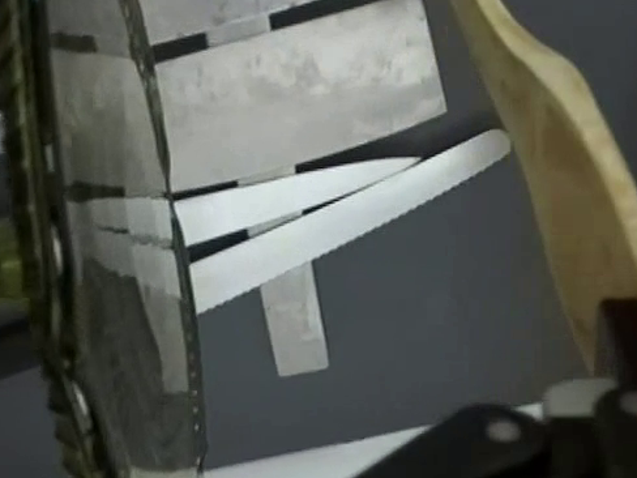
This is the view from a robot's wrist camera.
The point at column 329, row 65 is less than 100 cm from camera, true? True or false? true
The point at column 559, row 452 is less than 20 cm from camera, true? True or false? true
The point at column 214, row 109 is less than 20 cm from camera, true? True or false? false
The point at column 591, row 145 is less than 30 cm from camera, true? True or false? true
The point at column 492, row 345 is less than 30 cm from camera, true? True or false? false
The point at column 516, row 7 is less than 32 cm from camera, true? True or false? false
